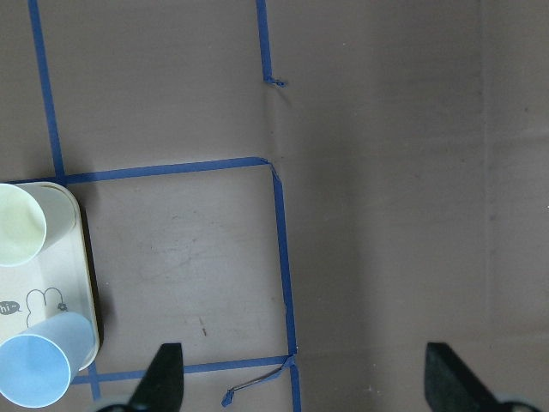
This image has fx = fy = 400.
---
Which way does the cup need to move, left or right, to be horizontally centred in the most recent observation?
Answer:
Right
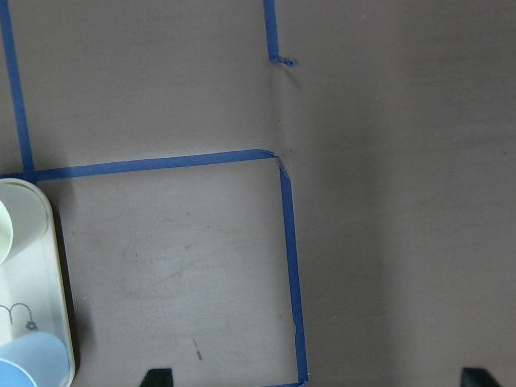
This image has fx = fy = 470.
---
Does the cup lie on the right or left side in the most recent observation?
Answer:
Left
